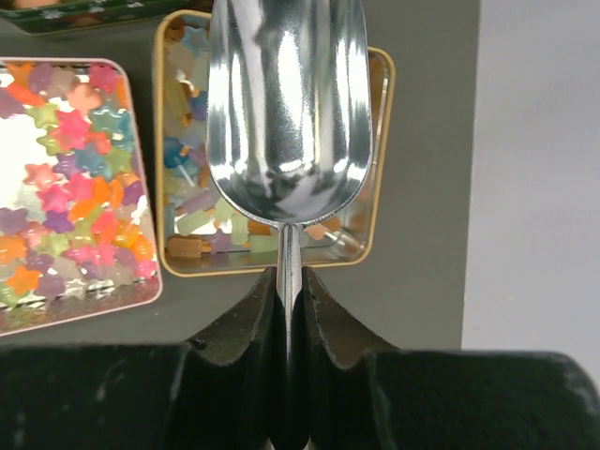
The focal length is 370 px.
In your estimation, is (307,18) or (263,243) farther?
(263,243)

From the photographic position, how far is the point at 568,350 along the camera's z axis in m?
0.375

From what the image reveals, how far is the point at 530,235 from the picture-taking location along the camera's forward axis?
38.7 cm

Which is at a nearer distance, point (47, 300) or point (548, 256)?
point (47, 300)

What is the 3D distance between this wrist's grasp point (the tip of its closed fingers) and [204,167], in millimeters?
184

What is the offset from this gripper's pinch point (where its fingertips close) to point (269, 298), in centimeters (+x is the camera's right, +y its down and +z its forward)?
(-0.5, 0.1, -4.0)

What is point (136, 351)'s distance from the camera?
35mm

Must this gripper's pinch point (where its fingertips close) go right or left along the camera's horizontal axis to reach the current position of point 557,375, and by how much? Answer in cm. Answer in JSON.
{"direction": "right", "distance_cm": 2.7}

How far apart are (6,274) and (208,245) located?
147 mm

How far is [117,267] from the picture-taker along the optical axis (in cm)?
29.3

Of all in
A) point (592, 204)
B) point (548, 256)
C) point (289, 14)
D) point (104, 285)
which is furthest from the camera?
point (548, 256)

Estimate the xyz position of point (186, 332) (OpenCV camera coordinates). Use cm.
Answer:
(-10.7, 9.8, 34.4)

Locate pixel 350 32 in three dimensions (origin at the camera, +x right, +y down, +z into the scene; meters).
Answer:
(0.016, -0.063, 0.118)

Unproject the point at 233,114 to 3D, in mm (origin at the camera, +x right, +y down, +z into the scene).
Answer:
(-21, -37, 119)

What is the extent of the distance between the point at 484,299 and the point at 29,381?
508 millimetres

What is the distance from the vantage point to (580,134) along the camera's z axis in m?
0.322

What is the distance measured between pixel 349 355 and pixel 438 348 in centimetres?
48.4

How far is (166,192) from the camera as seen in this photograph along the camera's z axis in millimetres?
292

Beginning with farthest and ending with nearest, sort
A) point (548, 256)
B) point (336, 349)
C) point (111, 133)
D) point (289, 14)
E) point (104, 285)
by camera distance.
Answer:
point (548, 256)
point (104, 285)
point (111, 133)
point (289, 14)
point (336, 349)

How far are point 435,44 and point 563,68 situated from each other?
0.117 metres

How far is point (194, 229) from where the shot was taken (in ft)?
1.030

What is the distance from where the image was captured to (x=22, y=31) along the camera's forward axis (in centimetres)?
24.2

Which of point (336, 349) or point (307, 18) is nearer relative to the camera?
point (336, 349)

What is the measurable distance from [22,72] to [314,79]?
0.227m

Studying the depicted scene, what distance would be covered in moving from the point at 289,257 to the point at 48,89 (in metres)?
0.228

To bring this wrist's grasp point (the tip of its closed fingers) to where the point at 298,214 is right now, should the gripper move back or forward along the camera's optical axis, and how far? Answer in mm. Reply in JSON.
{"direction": "back", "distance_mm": 27}

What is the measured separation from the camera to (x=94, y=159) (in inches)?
10.46
